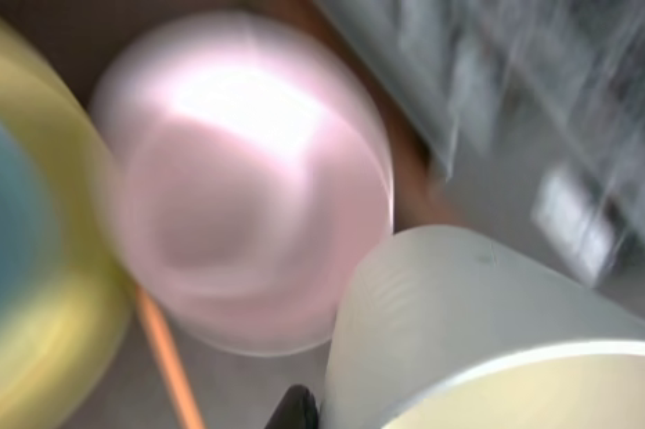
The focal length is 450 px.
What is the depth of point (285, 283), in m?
0.239
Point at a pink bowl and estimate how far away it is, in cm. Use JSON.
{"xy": [247, 180], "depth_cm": 23.1}
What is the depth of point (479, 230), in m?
0.262
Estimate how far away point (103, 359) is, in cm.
20.5
